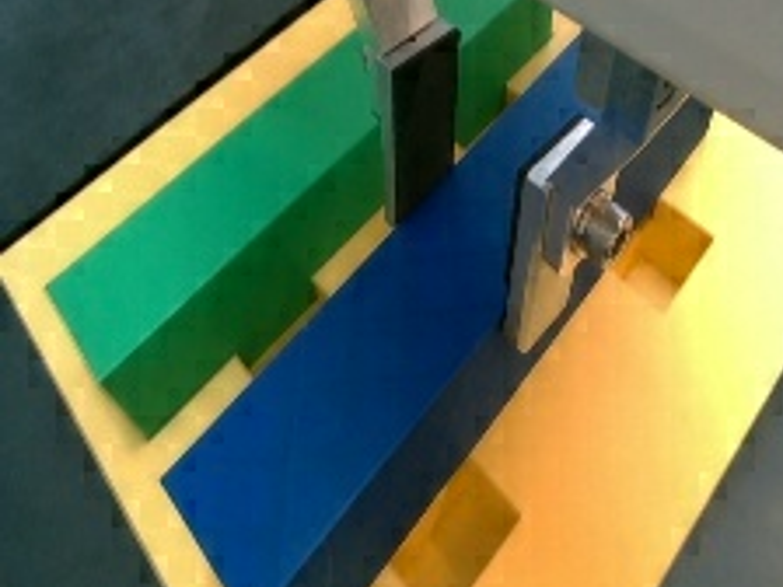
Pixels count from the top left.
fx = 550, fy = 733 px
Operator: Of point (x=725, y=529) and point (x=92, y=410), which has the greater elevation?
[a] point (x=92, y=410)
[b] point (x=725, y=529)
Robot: [a]
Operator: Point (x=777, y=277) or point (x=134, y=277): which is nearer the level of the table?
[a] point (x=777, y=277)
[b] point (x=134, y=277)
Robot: [a]
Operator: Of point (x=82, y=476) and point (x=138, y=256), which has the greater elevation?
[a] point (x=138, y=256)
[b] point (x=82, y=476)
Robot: [a]
